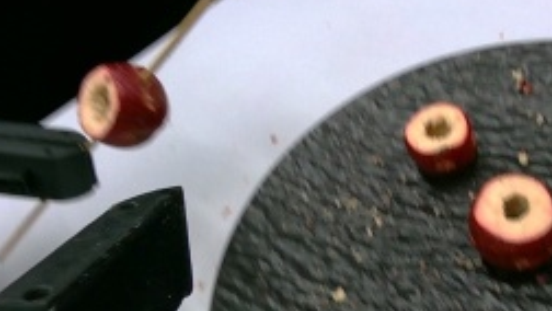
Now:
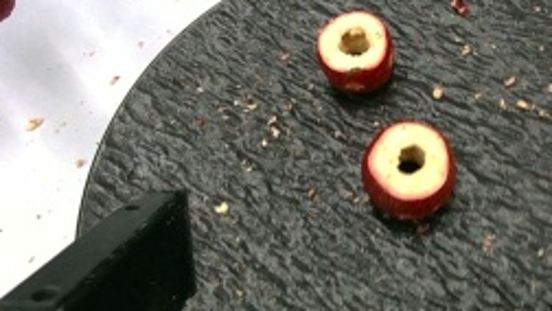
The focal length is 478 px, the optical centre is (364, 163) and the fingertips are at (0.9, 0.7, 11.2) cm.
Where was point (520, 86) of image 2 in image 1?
out of view
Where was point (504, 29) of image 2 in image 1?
out of view
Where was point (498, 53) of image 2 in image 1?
out of view
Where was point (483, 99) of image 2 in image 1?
out of view
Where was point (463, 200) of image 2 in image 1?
out of view
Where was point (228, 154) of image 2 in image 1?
[338, 246]
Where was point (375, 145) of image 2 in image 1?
[478, 200]
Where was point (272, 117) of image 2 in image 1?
[373, 208]
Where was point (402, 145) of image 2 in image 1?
[504, 195]
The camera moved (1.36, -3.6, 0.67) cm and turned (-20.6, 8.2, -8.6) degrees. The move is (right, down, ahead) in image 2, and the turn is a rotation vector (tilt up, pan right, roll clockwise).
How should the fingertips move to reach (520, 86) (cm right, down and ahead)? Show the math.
Match in image 1: out of view, so can't triangulate
Depth ≈ 17.3 cm
Right of the camera = (x − centre x) × depth ÷ focal length = (520 − 364) × 17.3 ÷ 478 = 5.6 cm
Down from the camera = (y − centre y) × depth ÷ focal length = (86 − 163) × 17.3 ÷ 478 = -2.8 cm
Offset = (right, down, depth) − fingertips = (5.6, -2.8, 17.3) − (0.9, 0.7, 11.2) = (4.7, -3.5, 6.1) cm
Between the fingers? no
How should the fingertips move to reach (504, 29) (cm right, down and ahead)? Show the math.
Match in image 1: out of view, so can't triangulate
Depth ≈ 18.1 cm
Right of the camera = (x − centre x) × depth ÷ focal length = (504 − 364) × 18.1 ÷ 478 = 5.3 cm
Down from the camera = (y − centre y) × depth ÷ focal length = (29 − 163) × 18.1 ÷ 478 = -5.1 cm
Offset = (right, down, depth) − fingertips = (5.3, -5.1, 18.1) − (0.9, 0.7, 11.2) = (4.4, -5.8, 6.9) cm
Between the fingers? no
